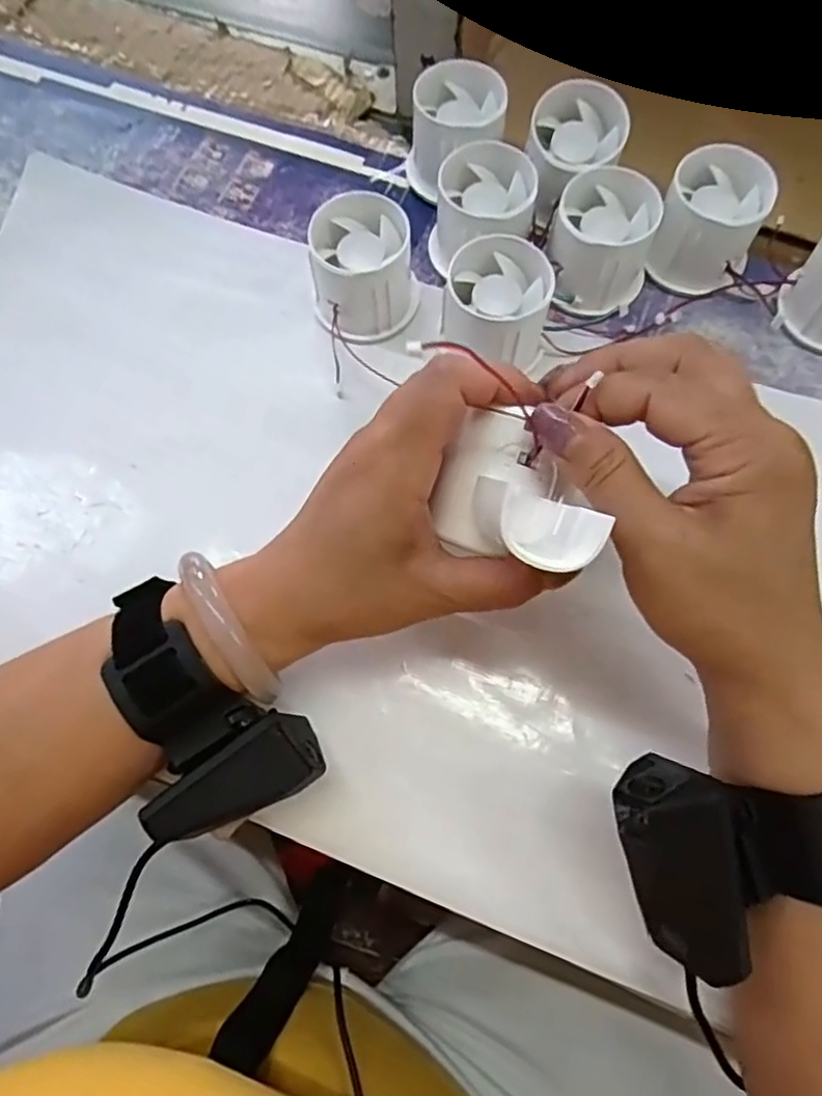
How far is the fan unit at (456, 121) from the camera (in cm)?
38.6
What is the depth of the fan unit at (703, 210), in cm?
36.2
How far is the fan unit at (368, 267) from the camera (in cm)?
35.3
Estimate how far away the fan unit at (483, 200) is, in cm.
36.1
